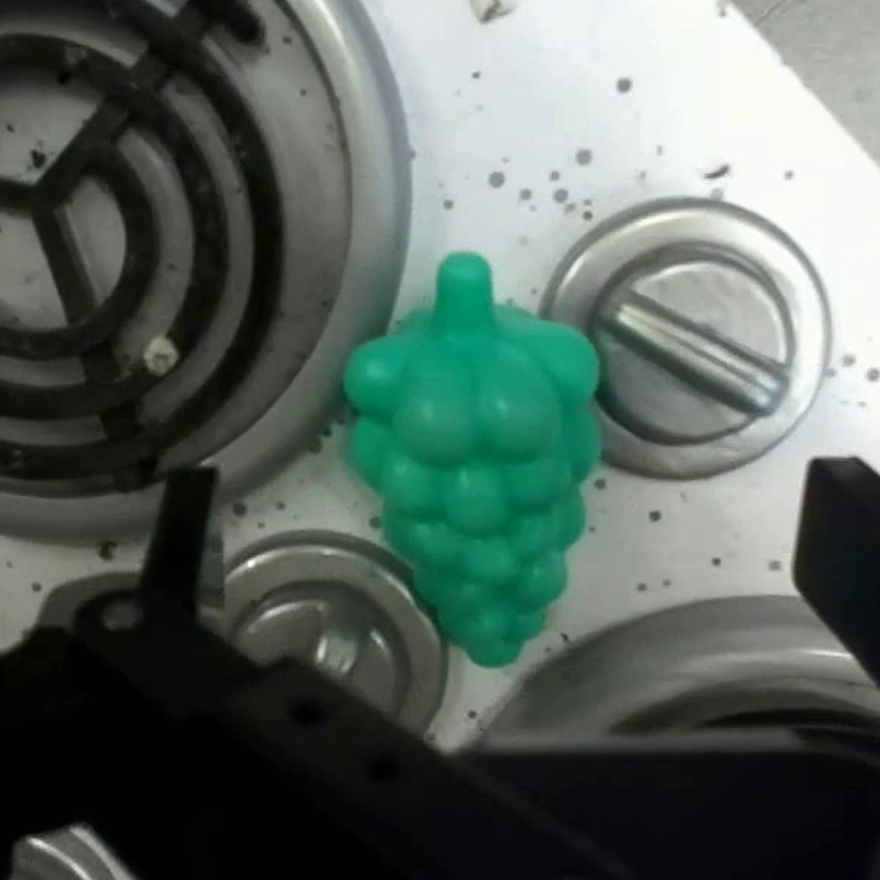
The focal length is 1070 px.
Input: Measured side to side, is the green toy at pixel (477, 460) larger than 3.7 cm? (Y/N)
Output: Y.
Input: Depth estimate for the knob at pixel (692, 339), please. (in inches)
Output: 8 in.
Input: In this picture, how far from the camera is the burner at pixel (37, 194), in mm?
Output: 203 mm.
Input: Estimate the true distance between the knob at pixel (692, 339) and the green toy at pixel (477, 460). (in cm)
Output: 5 cm.
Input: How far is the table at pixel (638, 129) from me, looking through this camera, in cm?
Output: 20 cm.
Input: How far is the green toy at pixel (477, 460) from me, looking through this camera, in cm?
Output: 18 cm.
